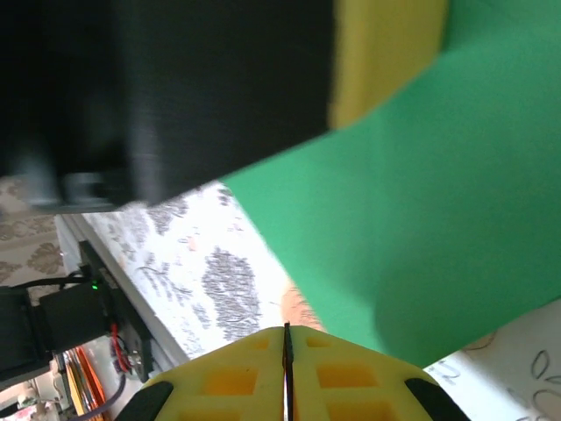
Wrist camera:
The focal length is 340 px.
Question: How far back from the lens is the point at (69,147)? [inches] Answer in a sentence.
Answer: Looking through the camera, the point at (69,147) is about 2.4 in away.

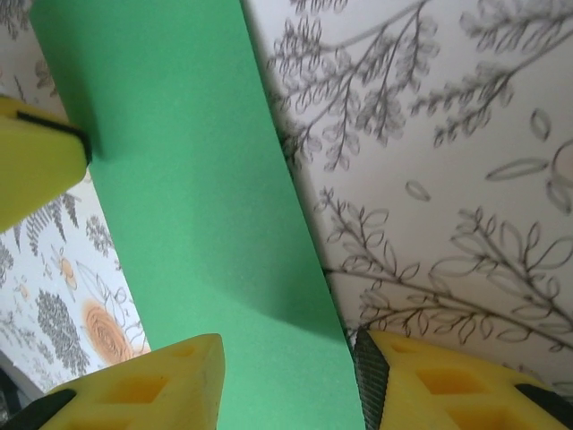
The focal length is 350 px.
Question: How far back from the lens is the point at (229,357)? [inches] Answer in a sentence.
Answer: Looking through the camera, the point at (229,357) is about 4.9 in away.

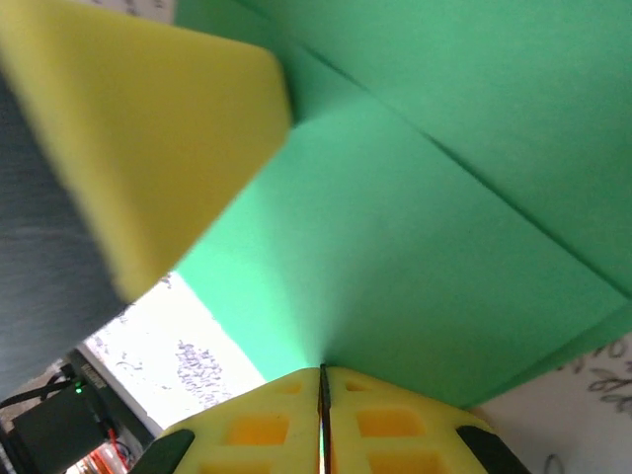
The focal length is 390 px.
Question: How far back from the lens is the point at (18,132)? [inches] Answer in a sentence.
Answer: Looking through the camera, the point at (18,132) is about 1.4 in away.

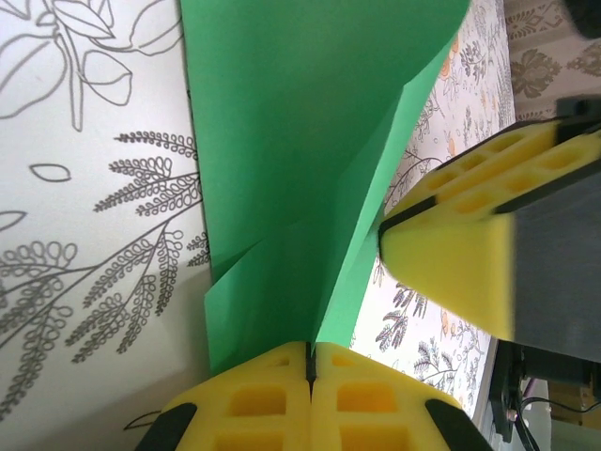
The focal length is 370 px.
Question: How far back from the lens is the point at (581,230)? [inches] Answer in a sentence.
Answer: Looking through the camera, the point at (581,230) is about 3.3 in away.

